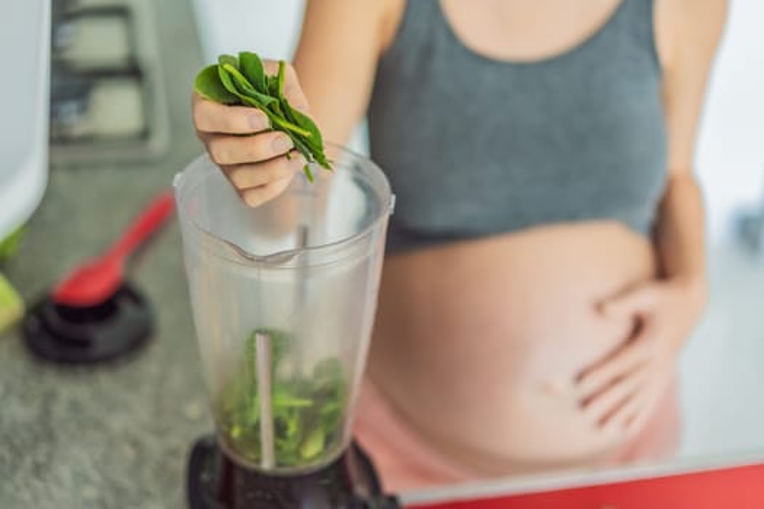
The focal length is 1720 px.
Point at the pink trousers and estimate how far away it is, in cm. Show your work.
Pixel: (441, 470)
Endpoints: (363, 447), (677, 438)
Size in the image = sqrt((677 - 363)**2 + (447 - 438)**2) = 314 px
Real size ~ 29.0 cm
Distance = focal length * real size / size in the image = 1720 * 29.0 / 314 = 158.9 cm
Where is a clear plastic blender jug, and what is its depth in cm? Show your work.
Pixel: (285, 304)
Endpoints: (277, 470), (297, 176)
Size in the image = sqrt((297 - 277)**2 + (470 - 176)**2) = 295 px
Real size ~ 20.9 cm
Distance = focal length * real size / size in the image = 1720 * 20.9 / 295 = 121.9 cm
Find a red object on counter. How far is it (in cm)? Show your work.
Pixel: (112, 261)
Endpoints: (67, 304), (172, 195)
Size in the image = sqrt((172 - 67)**2 + (304 - 195)**2) = 151 px
Real size ~ 13.1 cm
Distance = focal length * real size / size in the image = 1720 * 13.1 / 151 = 149.2 cm
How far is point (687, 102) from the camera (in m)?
1.552
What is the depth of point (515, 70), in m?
1.458
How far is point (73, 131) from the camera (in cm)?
171.1
